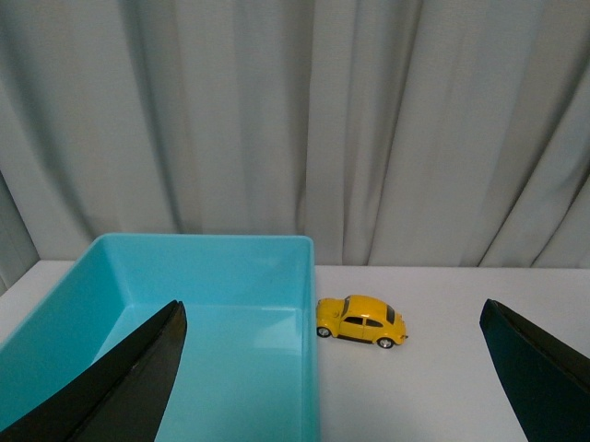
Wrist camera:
* **distance from camera to the beetle near (361, 319):** 398 mm
* **the spot at pixel (572, 367) distance to camera:** 73 mm
* **distance the spot at pixel (572, 367) to the beetle near (361, 319):** 334 mm
* **point-to-point distance the spot at pixel (163, 178)–the spot at pixel (440, 404):** 398 mm
* **the spot at pixel (568, 157) or the spot at pixel (585, 289) in front:** the spot at pixel (568, 157)
* **straight-line distance the spot at pixel (585, 289) to the spot at pixel (191, 134):** 566 mm
